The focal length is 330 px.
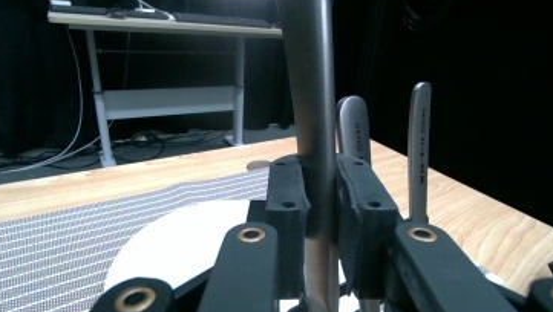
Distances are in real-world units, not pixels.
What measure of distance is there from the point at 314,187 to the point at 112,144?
2.073 m

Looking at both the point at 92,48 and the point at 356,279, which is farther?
the point at 92,48

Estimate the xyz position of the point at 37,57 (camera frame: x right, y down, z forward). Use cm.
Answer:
(-113.5, -46.9, 161.1)

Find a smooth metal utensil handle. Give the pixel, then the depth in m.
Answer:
(311, 97), 0.088 m

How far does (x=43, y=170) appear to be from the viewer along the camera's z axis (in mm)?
1616

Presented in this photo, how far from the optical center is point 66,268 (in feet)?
0.936

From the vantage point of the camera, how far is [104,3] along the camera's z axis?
1.645m

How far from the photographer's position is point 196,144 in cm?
204.8

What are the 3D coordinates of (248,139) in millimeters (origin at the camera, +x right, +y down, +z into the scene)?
(-180, -105, 2211)

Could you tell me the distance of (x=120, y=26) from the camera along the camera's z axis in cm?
123.5

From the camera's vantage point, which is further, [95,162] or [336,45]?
[95,162]

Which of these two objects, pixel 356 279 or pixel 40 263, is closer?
pixel 356 279

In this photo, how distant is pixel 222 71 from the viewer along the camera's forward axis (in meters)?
2.046

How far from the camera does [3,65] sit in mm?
1562

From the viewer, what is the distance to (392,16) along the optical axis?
4.544 feet

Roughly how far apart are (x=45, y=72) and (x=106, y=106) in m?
0.342

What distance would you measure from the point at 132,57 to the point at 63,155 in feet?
2.044

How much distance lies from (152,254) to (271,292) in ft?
0.887
